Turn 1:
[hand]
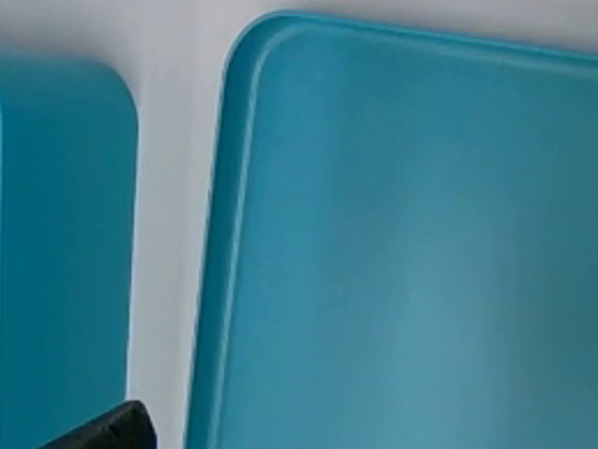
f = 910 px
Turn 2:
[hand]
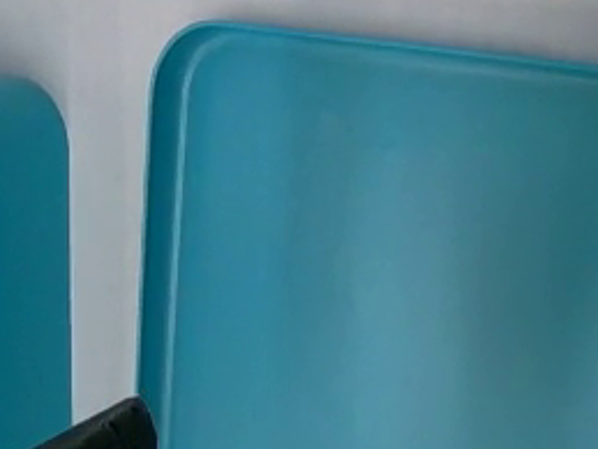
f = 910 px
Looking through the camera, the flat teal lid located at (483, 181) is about 223 mm away.
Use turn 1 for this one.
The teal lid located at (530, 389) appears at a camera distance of 234 mm.
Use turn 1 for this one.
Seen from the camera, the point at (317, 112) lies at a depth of 271 mm.
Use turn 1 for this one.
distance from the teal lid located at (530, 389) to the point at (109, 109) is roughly 163 mm
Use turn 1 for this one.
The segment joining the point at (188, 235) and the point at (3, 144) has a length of 62 mm.
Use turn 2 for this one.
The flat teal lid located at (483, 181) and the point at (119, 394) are 148 mm apart.
